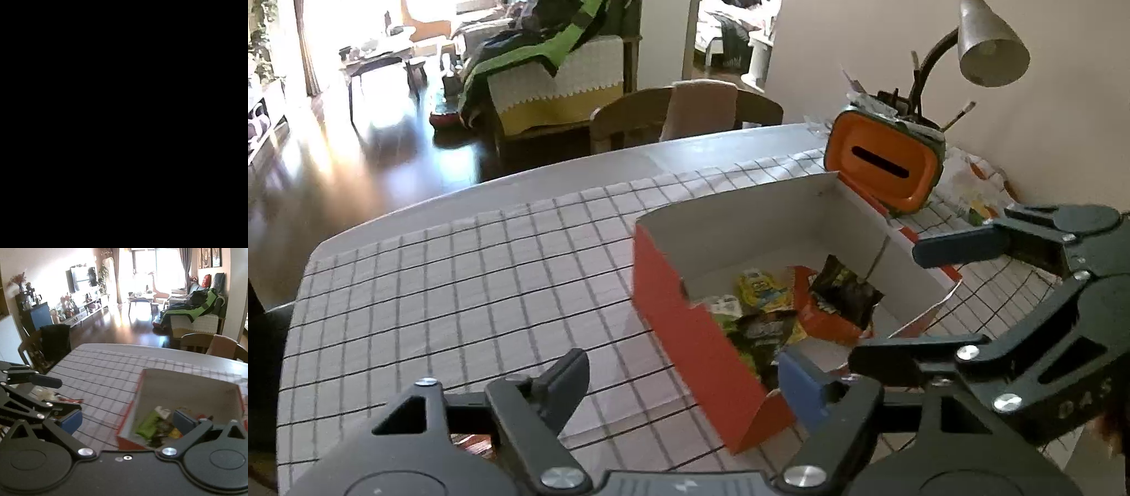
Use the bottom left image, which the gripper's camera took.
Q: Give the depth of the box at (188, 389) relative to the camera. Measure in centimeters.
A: 36.5
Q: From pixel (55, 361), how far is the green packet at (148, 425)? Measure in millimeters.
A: 1172
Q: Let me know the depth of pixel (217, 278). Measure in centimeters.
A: 145.1
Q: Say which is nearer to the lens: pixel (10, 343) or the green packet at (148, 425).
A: green packet at (148, 425)
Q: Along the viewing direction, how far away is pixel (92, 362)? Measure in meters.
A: 0.624
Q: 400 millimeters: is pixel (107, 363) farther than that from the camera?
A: Yes
